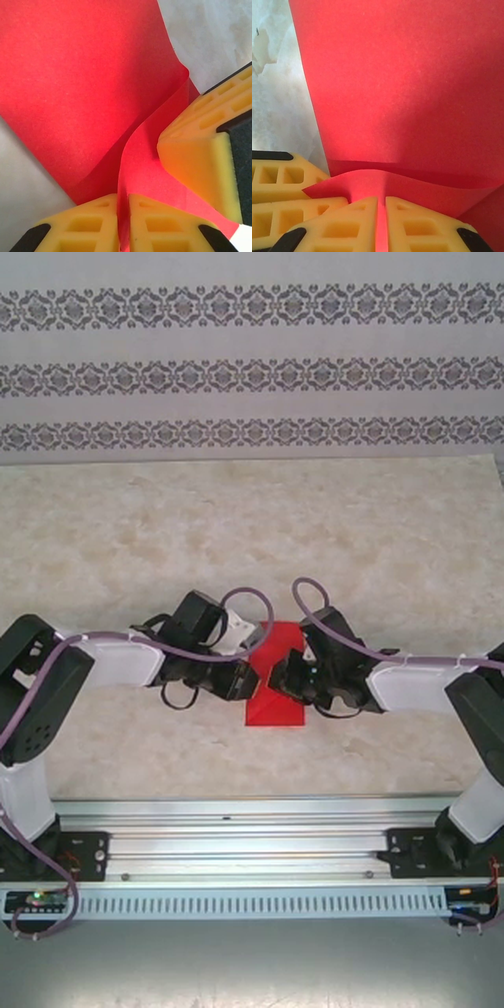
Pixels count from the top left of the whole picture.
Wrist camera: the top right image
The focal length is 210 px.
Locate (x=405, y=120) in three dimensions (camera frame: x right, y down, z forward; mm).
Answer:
(11, -2, 81)

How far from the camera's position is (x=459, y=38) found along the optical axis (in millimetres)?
62

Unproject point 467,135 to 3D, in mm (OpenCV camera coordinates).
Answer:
(29, 3, 66)

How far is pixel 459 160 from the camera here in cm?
7.0

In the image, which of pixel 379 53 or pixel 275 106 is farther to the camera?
pixel 275 106

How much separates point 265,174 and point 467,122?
94mm

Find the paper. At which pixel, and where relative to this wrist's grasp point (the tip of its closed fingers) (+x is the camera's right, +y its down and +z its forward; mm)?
(412,79), offset (10, -53, -18)

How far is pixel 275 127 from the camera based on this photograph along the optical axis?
6.32 inches

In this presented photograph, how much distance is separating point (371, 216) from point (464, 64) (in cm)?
5.8

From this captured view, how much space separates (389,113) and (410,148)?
0.017 metres

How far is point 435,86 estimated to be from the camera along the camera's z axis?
7.0 centimetres

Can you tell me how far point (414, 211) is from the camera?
73mm

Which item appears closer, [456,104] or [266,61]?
[456,104]

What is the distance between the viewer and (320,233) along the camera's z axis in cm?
6.2

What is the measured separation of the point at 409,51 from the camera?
0.073m

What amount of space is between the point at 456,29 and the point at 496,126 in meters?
0.032

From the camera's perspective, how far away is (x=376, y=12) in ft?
0.257
